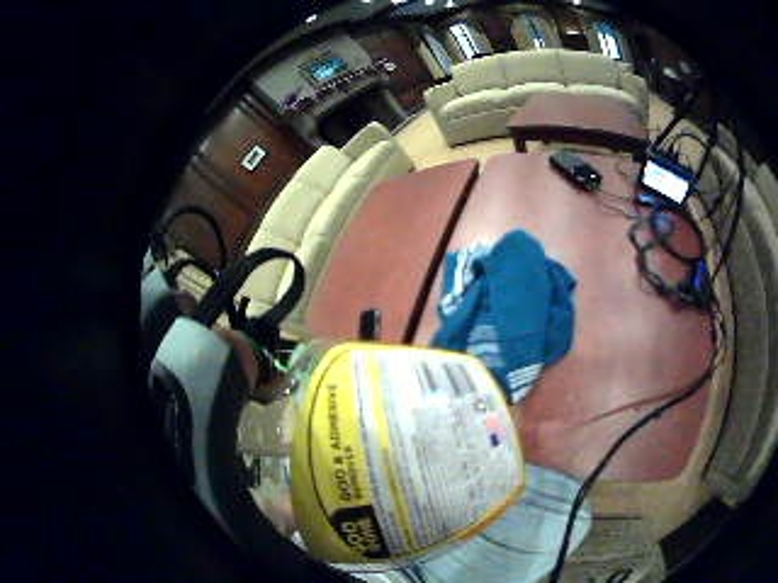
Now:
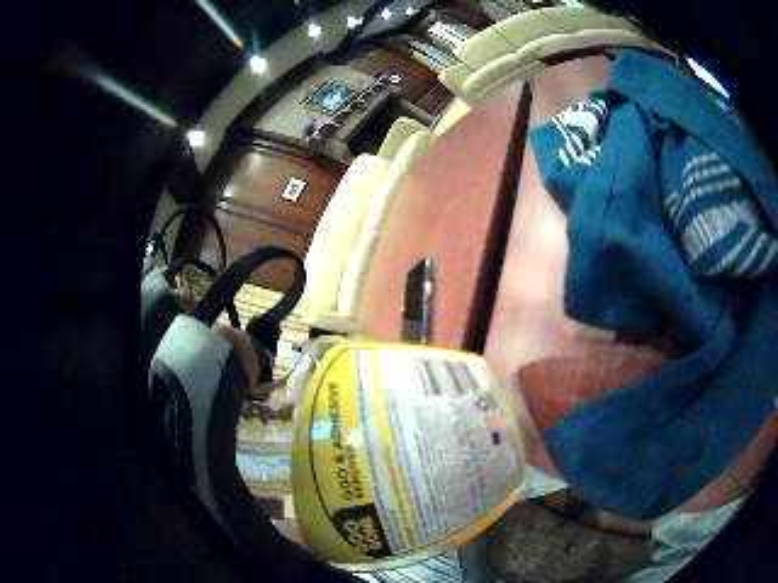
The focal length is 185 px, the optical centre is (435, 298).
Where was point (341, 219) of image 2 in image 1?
[291, 210]
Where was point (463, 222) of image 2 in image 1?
[394, 284]
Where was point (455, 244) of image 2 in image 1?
[388, 297]
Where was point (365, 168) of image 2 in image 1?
[326, 160]
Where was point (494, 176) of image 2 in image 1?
[419, 262]
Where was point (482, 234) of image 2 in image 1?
[403, 300]
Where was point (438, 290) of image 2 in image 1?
[374, 322]
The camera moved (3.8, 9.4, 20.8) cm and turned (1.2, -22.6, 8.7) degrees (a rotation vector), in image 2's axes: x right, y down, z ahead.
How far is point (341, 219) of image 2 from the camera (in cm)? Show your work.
Same point in image 1: (291, 210)
Lens distortion: too large to triangulate
Depth by eye: about 130.5 cm
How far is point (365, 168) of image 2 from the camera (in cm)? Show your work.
Same point in image 1: (326, 160)
Lens distortion: too large to triangulate
Depth by eye: about 131.8 cm
